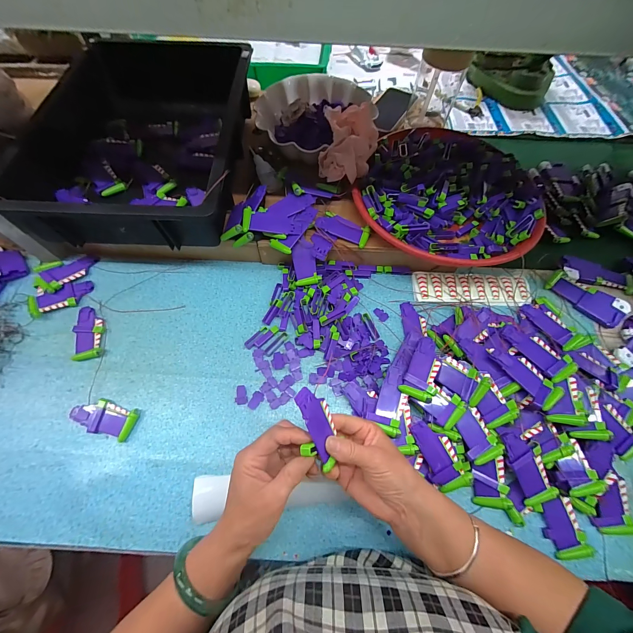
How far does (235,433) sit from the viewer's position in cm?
39.7

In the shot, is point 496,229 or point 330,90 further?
point 330,90

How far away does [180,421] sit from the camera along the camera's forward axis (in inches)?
15.76

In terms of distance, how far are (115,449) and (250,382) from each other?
19.6 centimetres

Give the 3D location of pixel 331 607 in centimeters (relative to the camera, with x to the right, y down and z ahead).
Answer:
(1.2, 23.3, 22.5)

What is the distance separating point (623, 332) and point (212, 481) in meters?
0.679

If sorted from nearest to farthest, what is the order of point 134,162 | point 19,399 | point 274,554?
1. point 274,554
2. point 19,399
3. point 134,162

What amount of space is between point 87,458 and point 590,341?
0.750 m

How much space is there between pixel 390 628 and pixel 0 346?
0.610 metres

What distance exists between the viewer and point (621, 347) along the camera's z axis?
43.4cm

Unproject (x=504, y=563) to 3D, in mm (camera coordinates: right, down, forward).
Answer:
(182, 240, 274)

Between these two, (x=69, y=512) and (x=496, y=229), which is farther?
(x=496, y=229)

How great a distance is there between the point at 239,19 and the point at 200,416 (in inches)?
17.23

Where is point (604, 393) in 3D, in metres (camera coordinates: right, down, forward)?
(0.404, 0.107, 0.396)

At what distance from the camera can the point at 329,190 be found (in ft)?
1.564

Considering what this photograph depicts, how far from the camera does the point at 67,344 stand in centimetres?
43.7

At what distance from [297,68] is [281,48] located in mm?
231

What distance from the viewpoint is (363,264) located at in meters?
0.502

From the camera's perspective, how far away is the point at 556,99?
785mm

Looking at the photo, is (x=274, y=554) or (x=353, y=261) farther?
(x=353, y=261)

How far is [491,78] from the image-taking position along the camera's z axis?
0.747 metres

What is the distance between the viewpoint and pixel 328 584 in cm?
24.2

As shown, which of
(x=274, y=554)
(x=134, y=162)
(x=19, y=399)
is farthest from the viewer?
(x=134, y=162)
